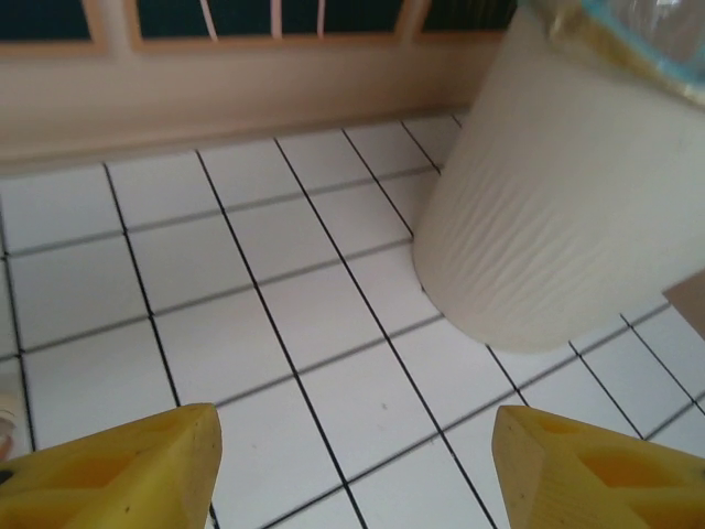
**Question:** Straight-line distance, the point at (291, 88) to the point at (397, 258)? Answer in mm.
**Answer:** 262

**Question:** How much larger is the depth of the point at (239, 180) than that of the point at (418, 368)? Answer in mm.
**Answer:** 82

**Question:** Quick one: depth of the point at (602, 377)? Answer in mm.
**Answer:** 471

**Question:** Estimate the camera's range to the point at (260, 54). Answer in mm.
**Answer:** 501

**Question:** Is the point at (291, 88) or the point at (225, 40) the nearer one?
**Answer:** point at (225, 40)

